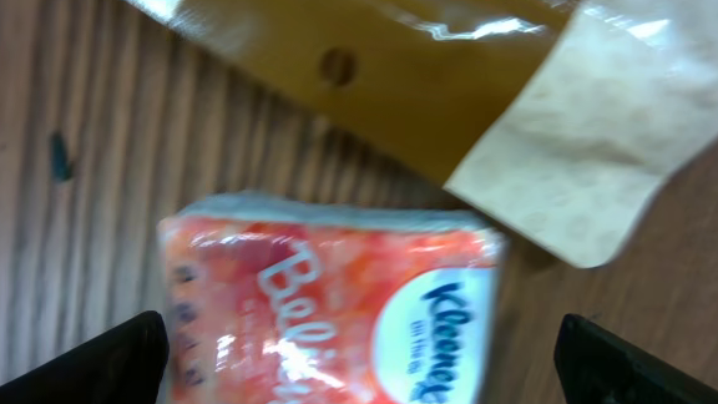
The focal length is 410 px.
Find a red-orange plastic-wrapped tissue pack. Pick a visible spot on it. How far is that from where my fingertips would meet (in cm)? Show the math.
Where the fingertips would meet: pixel (360, 333), depth ≈ 9.5 cm
Red-orange plastic-wrapped tissue pack: pixel (333, 297), depth ≈ 8.6 cm
Ahead = object depth − fingertip depth = 8.6 − 9.5 = -0.9 cm
Right of the fingertips ≈ -0.6 cm
Down from the fingertips ≈ -1.1 cm
Total distance = √(ahead² + right² + down²) = √((-0.9)² + (-0.6)² + (-1.1)²) = 1.5 cm
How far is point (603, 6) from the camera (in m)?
0.081
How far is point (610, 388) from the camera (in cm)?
7.5
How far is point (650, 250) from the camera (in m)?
0.115
